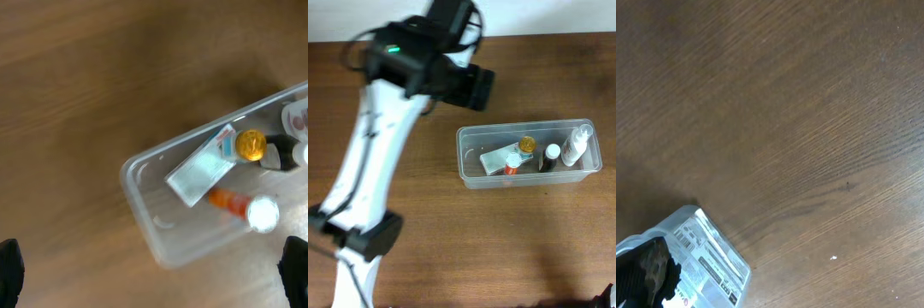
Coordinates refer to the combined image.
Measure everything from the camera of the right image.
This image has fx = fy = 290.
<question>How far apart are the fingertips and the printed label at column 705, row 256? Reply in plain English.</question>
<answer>From the end effector fingertips to the printed label at column 705, row 256 it is 207 mm.</answer>
